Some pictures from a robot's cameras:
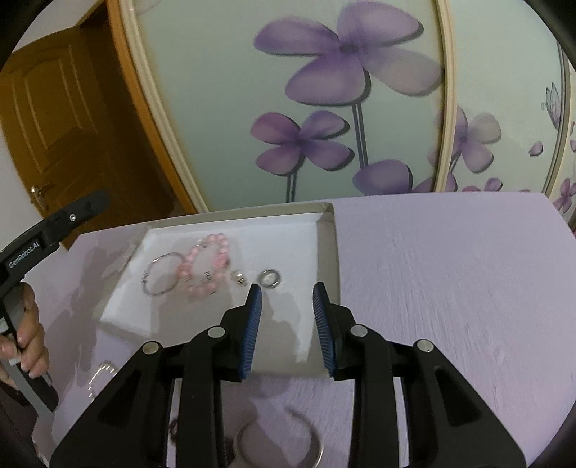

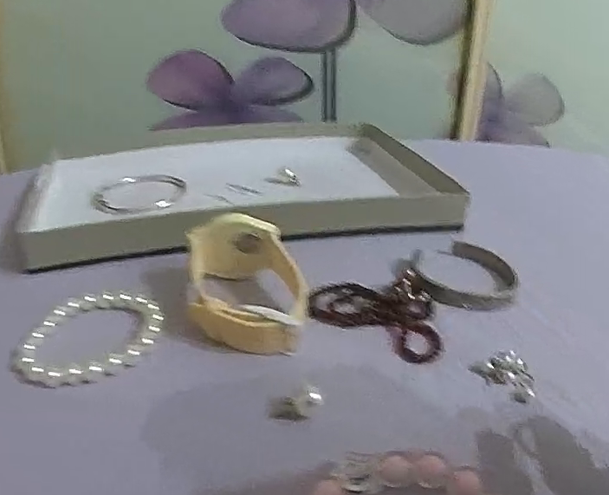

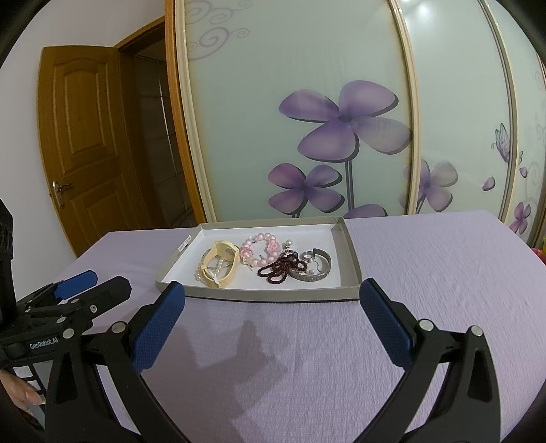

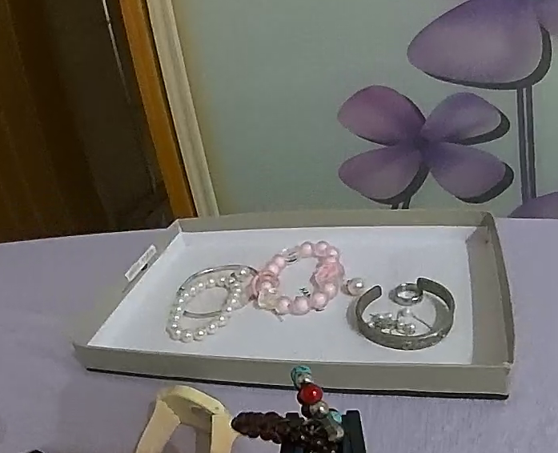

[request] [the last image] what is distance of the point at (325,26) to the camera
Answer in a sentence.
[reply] Seen from the camera, the point at (325,26) lies at a depth of 0.708 metres.
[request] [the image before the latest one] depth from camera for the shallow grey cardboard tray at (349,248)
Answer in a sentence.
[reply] The distance between the lens and the shallow grey cardboard tray at (349,248) is 0.319 metres.
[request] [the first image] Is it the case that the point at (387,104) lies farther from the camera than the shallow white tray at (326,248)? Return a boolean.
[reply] true
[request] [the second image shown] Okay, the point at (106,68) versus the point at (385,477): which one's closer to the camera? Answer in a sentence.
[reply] Comparing the point at (106,68) and the point at (385,477), the smaller distance from the camera belongs to the point at (385,477).
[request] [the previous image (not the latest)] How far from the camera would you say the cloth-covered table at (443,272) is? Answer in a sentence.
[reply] The camera's distance to the cloth-covered table at (443,272) comes out to 0.240 metres.
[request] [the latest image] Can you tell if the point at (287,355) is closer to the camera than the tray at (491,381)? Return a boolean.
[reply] false
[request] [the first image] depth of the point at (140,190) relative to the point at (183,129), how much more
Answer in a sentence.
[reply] The depth of the point at (140,190) exceeds that of the point at (183,129) by 0.918 metres.
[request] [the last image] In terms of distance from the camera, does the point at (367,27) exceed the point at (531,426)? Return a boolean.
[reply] true
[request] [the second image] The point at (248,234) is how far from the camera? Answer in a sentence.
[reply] The point at (248,234) has a depth from the camera of 0.276 metres.
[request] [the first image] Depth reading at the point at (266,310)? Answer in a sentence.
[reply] The range from the camera to the point at (266,310) is 0.203 metres.
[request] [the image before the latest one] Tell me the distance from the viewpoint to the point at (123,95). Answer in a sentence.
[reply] The estimated depth of the point at (123,95) from the camera is 1.223 metres.
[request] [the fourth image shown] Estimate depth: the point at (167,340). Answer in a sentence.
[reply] Looking through the camera, the point at (167,340) is about 0.358 metres away.
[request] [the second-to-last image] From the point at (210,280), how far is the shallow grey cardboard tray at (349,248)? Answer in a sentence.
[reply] The actual distance between the point at (210,280) and the shallow grey cardboard tray at (349,248) is close to 0.219 metres.
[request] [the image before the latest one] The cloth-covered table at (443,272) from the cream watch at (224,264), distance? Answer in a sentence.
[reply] The cloth-covered table at (443,272) and the cream watch at (224,264) sit about 0.366 metres from each other.
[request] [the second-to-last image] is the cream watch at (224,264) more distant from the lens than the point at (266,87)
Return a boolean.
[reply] false
